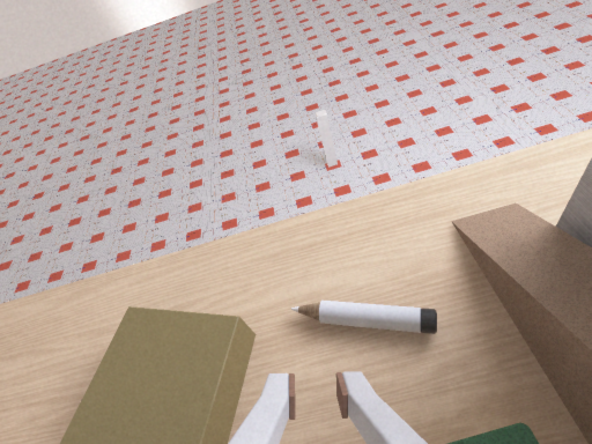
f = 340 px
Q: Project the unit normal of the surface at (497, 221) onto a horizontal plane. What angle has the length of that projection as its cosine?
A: Around 65 degrees.
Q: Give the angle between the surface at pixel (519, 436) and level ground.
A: Around 0 degrees.
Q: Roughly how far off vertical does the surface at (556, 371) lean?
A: Around 0 degrees.
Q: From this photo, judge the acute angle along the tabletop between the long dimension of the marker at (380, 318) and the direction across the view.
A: Around 12 degrees.
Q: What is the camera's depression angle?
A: Around 49 degrees.
